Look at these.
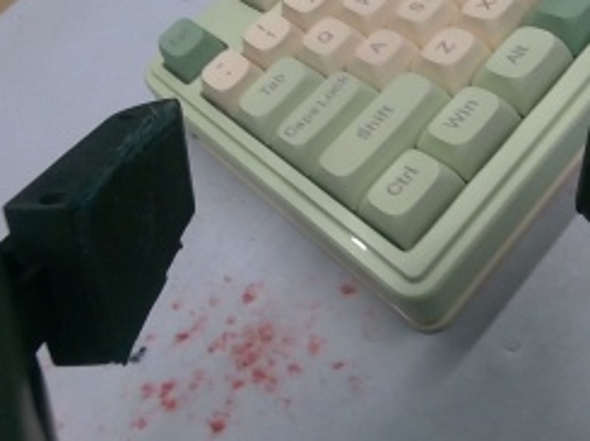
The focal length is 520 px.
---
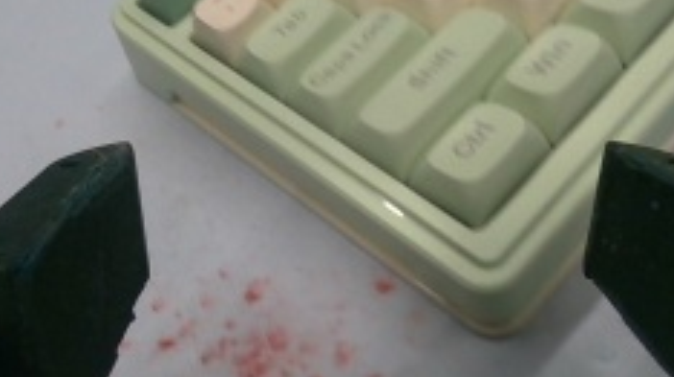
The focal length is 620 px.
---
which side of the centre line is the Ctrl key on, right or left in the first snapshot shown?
right
